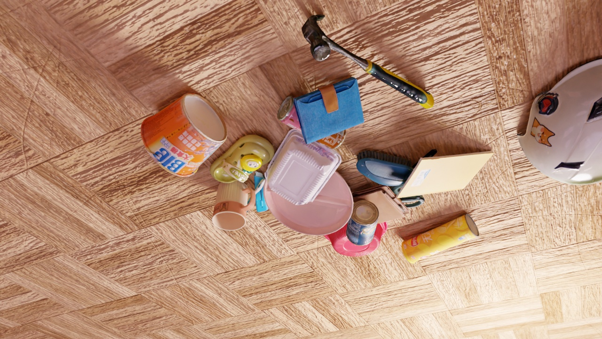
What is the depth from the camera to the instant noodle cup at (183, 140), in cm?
88.2
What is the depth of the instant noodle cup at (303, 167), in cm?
98.9
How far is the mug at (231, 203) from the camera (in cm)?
108.6
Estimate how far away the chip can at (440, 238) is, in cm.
124.7
